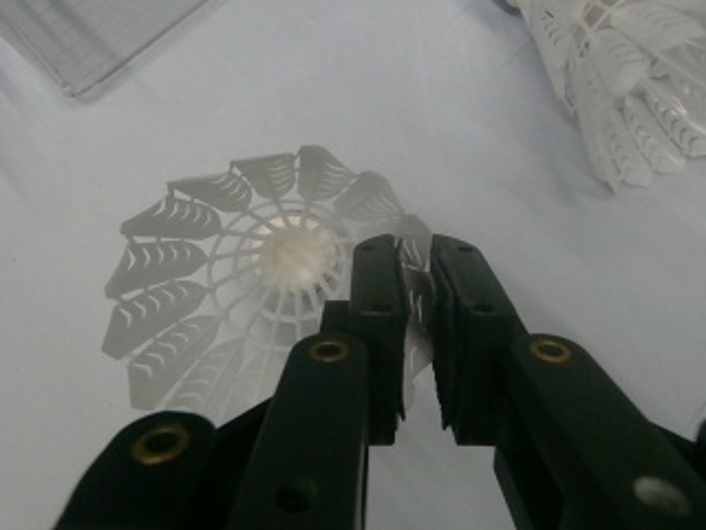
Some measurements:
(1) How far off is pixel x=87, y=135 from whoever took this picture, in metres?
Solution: 0.203 m.
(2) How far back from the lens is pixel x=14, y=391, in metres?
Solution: 0.167 m.
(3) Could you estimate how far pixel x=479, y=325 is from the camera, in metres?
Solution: 0.078 m.
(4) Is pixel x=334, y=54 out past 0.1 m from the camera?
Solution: Yes.
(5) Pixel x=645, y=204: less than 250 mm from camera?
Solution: Yes.
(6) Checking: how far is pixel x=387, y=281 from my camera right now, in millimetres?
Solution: 92 mm.
